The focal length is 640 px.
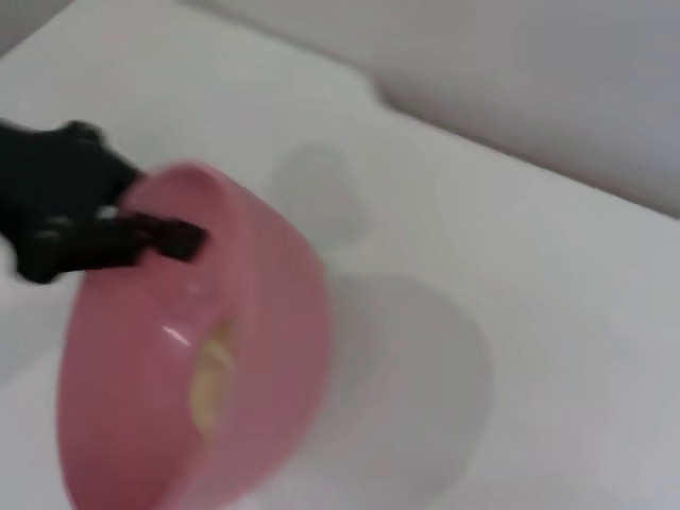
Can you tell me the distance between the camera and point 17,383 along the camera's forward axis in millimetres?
454

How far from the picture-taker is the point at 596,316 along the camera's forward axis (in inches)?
14.86

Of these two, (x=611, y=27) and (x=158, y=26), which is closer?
(x=611, y=27)

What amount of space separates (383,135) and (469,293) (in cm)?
15.1

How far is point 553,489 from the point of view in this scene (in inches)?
12.98

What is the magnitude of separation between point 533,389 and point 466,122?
0.23 metres

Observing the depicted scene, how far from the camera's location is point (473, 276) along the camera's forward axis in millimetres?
410

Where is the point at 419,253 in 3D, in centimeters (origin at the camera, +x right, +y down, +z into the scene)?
(4.8, -0.2, 42.9)

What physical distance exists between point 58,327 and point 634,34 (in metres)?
0.42

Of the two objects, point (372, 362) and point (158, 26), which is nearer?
point (372, 362)

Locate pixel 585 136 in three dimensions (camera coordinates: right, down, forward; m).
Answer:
(0.163, -0.082, 0.442)

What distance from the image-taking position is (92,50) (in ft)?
2.08

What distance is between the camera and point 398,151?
478 millimetres

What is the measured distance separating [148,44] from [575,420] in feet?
1.65

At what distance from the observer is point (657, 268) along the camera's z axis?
38.4cm

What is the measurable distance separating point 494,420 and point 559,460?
39 mm

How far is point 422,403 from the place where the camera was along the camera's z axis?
374 millimetres

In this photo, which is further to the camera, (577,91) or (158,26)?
(158,26)

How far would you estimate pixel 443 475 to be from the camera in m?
0.35

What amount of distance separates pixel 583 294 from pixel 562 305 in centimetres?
1.4

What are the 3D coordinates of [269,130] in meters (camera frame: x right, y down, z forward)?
(-0.063, -0.102, 0.518)
